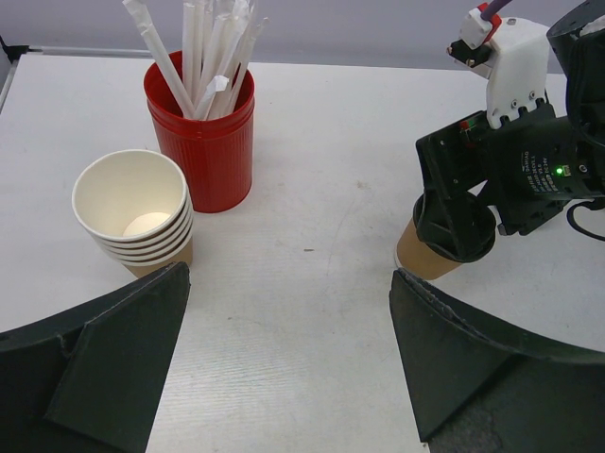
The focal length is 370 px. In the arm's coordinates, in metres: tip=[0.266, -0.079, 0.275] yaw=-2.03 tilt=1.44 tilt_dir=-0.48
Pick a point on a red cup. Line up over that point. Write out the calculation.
Red cup: pixel (211, 150)
Going straight down, the gripper lands at: (260, 384)
Gap right in the image ~ -0.068 m
Gap up in the image ~ 0.194 m
Image right, in the arm's axes = (cos(yaw), sin(yaw)) = (cos(-2.03), sin(-2.03)) = (-0.443, -0.896)
Image up, in the arm's axes = (-sin(yaw), cos(yaw)) = (0.896, -0.443)
Move = gap right * image right + gap up * image up = -0.068 * (-0.443, -0.896) + 0.194 * (0.896, -0.443) = (0.204, -0.025) m
New position = tip + move = (0.266, -0.079) + (0.204, -0.025) = (0.470, -0.104) m
Distance to move = sqrt(0.204**2 + (-0.025)**2) = 0.206 m
Lined up before moving (within 0.02 m)? 0.206 >= 0.02, so no
